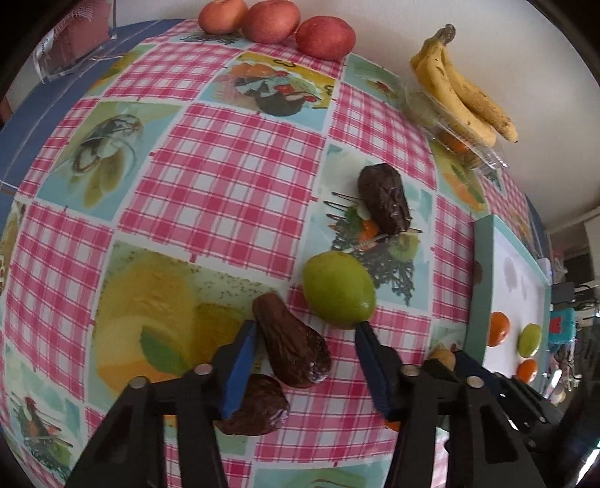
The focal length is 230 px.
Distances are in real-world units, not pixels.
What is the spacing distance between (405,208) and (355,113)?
11.6cm

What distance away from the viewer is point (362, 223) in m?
0.166

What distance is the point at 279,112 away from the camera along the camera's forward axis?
0.163 m

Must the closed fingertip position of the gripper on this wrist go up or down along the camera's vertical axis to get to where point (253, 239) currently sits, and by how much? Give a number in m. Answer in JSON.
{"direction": "up", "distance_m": 0.050}

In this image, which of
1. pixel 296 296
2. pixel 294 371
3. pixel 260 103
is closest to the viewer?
pixel 294 371

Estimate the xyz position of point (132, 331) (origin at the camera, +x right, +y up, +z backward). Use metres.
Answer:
(-0.101, -0.040, -0.104)

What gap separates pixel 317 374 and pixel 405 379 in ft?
0.159

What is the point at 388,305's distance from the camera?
158 millimetres

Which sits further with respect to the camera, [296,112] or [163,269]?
[296,112]

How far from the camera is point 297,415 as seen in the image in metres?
0.122

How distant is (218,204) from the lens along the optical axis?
13.6 cm

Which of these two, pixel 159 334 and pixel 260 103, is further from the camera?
pixel 260 103

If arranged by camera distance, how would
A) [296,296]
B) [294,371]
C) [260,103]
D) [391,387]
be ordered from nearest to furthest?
[391,387] < [294,371] < [296,296] < [260,103]

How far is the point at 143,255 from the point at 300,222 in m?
0.104

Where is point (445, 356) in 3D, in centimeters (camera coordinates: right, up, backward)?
(11.1, -7.2, -14.6)

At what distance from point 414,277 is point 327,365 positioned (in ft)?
0.349

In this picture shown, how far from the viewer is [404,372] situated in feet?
0.240

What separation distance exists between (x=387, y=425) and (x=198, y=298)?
152 millimetres

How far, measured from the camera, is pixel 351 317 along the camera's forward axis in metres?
0.118

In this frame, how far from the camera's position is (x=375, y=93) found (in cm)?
22.3

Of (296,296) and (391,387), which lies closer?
(391,387)

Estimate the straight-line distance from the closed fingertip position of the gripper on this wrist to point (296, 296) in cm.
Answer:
1.8

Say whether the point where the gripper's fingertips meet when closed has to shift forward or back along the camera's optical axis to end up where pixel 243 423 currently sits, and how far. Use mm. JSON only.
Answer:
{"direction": "back", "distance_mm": 39}

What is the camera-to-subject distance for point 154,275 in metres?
0.115

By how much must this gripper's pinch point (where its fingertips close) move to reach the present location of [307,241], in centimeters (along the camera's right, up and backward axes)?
(0.3, 4.9, -1.9)

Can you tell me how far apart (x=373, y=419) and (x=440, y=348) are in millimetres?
79

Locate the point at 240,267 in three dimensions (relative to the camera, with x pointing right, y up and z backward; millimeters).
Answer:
(-38, -2, -133)
